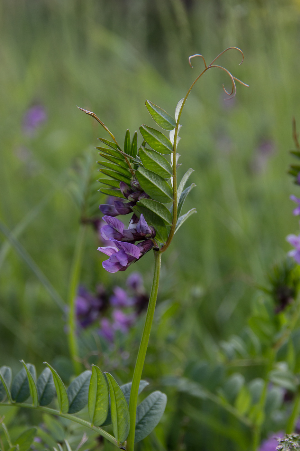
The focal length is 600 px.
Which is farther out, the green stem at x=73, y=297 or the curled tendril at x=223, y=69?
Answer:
the green stem
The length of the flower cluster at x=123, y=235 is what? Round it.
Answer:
0.02 m
